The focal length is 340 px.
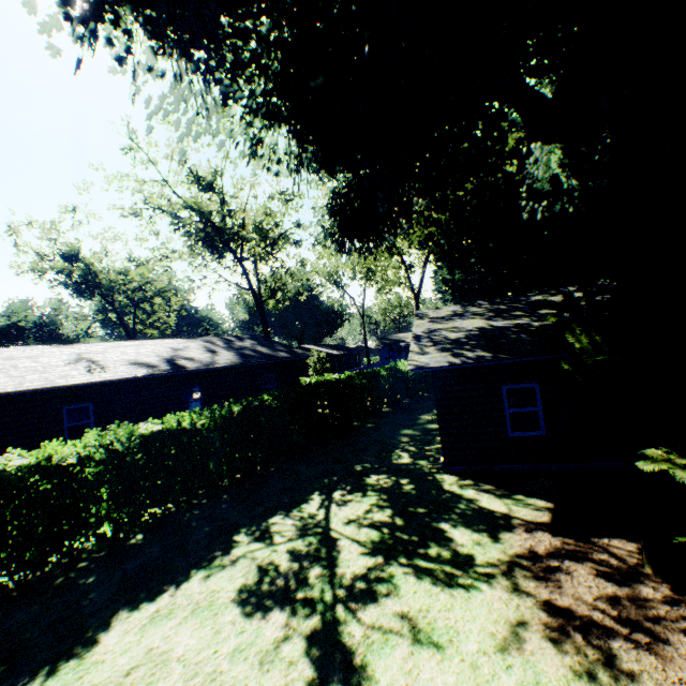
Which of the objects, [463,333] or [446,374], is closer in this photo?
[446,374]

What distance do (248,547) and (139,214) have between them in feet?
96.3

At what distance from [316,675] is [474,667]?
2.10 meters

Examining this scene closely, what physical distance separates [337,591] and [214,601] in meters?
2.31

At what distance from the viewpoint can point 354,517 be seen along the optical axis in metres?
9.02

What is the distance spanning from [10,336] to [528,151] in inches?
3360

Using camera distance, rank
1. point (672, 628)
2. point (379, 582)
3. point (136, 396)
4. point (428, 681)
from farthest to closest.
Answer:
point (136, 396) > point (379, 582) > point (672, 628) > point (428, 681)

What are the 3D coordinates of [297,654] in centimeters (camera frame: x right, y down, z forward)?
(-67, 457, 504)

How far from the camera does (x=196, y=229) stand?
89.0 ft

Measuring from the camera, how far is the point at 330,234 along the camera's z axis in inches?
497

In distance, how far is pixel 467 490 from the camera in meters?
9.74

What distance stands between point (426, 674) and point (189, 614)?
4231mm

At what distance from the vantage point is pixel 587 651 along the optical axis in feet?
14.8

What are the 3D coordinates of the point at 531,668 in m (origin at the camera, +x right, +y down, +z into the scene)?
(2.40, 4.16, 4.38)

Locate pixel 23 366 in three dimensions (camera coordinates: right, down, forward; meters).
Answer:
(-13.99, 1.01, 15.00)

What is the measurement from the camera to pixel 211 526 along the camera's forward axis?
9.52m

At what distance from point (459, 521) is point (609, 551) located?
112 inches

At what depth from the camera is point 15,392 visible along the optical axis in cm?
1263

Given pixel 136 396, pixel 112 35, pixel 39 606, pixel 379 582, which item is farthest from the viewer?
pixel 136 396

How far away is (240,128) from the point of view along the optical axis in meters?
7.94

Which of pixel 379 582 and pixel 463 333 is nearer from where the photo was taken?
pixel 379 582

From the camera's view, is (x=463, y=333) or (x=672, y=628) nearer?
(x=672, y=628)

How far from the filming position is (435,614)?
545cm
